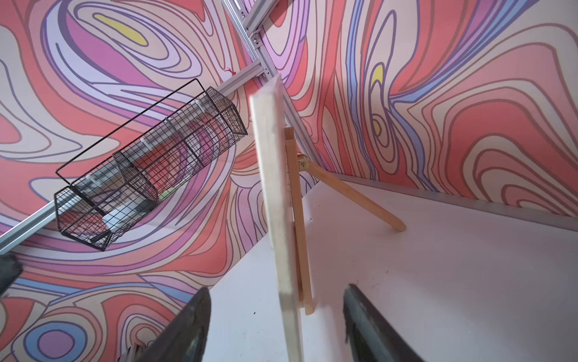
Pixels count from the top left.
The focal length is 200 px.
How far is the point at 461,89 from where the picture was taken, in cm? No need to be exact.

About 30 centimeters from the camera.

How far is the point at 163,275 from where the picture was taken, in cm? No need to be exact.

About 57 centimeters from the camera.

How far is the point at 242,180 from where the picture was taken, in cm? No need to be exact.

About 64 centimeters from the camera.

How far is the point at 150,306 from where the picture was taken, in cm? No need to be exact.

About 56 centimeters from the camera.

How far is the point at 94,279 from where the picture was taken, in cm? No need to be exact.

About 50 centimeters from the camera.

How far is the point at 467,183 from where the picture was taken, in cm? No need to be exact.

About 36 centimeters from the camera.

